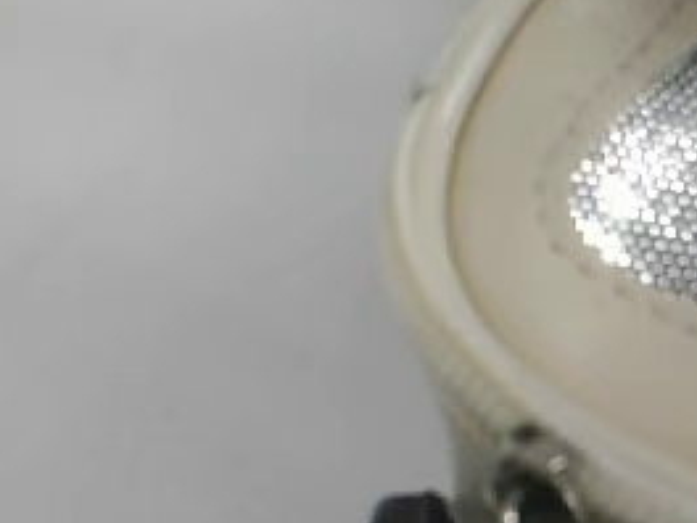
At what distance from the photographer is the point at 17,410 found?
0.842 ft

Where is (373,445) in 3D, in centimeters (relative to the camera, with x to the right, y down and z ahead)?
(0.5, 3.3, 23.5)

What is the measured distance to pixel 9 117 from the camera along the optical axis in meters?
0.30

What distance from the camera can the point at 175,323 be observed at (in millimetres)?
260

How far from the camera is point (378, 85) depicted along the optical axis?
0.929 feet

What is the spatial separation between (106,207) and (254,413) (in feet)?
0.21

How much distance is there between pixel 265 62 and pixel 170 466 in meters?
0.10

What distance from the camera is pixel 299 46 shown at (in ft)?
0.97

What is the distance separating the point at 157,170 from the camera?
0.28 meters

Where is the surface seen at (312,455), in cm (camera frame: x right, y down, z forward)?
(-0.6, 3.5, 23.7)

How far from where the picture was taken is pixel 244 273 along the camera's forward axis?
26.3 centimetres

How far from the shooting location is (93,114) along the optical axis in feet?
0.97

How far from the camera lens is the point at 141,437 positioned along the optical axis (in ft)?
0.81

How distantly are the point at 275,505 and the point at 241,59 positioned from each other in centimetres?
11.0

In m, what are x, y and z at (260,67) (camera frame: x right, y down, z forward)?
(-0.020, -0.044, 0.293)
